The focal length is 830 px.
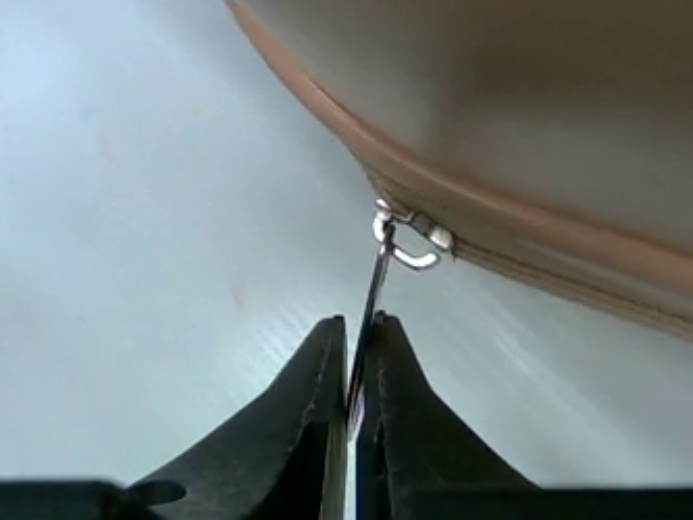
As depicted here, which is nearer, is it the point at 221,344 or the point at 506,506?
the point at 506,506

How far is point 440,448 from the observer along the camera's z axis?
0.087 metres

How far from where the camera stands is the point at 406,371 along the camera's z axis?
0.115 meters

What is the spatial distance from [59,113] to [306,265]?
12.4 centimetres

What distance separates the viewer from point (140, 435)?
28.0 centimetres

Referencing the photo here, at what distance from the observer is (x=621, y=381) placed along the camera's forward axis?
0.220 m

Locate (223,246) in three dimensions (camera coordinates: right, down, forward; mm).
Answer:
(-41, -5, 276)

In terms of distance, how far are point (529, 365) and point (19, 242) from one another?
0.644 ft

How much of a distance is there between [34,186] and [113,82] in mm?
50

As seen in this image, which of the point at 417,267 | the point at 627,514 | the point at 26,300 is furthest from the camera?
the point at 26,300

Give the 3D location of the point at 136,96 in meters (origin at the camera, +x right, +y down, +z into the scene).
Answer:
(-0.076, -0.060, 0.301)

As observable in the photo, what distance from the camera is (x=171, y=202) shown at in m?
0.287

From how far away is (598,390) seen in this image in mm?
222

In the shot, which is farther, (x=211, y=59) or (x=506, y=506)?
(x=211, y=59)

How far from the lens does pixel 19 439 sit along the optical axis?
0.300m

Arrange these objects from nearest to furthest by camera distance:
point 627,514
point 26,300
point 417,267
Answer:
point 627,514 < point 417,267 < point 26,300

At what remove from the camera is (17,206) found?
1.040 ft

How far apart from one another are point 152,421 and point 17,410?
0.194ft

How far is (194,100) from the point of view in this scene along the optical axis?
0.290m

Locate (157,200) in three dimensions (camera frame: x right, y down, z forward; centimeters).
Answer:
(-6.6, -2.1, 29.1)

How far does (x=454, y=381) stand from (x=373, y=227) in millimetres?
53

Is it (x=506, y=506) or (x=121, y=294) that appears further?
(x=121, y=294)
